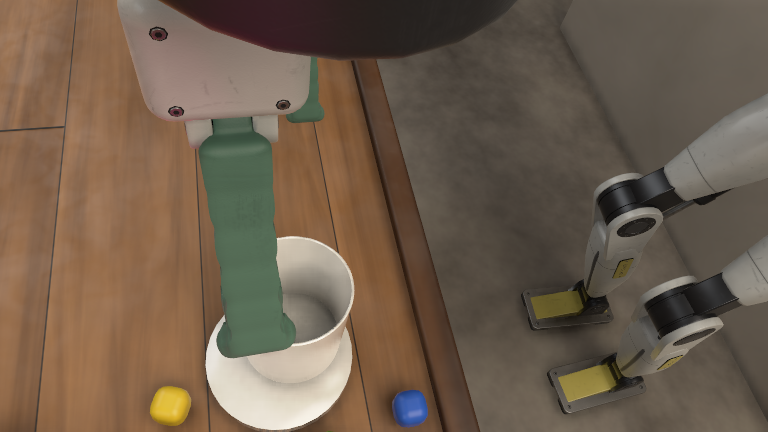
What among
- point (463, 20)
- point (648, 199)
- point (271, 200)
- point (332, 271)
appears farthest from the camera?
point (648, 199)

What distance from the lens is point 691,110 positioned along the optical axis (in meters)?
1.50

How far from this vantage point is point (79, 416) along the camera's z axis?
1.472ft

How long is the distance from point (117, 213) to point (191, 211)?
69 mm

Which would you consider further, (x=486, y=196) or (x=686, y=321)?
(x=486, y=196)

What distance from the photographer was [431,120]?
68.65 inches

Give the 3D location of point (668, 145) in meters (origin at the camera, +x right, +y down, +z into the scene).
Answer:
(0.807, -0.200, 1.596)

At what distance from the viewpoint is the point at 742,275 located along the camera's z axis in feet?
2.73

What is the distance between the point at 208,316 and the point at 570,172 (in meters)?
1.42

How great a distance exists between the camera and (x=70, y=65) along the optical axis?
0.64 metres

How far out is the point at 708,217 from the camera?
148.2 cm

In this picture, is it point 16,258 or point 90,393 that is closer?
point 90,393

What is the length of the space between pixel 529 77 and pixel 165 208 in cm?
159.2

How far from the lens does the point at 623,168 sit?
5.725ft

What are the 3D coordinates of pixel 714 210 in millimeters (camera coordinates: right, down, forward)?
(858, -14, 1460)

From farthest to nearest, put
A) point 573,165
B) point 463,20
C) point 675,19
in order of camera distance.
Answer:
point 573,165 → point 675,19 → point 463,20

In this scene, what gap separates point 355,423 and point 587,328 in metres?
1.11

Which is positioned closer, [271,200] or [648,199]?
[271,200]

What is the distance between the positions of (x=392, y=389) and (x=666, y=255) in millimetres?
1356

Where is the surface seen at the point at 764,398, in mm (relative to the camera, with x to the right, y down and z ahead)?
(929, 446, 1373)

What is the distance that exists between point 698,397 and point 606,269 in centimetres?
51.7

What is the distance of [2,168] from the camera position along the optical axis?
1.825 ft

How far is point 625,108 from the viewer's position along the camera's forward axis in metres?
1.76
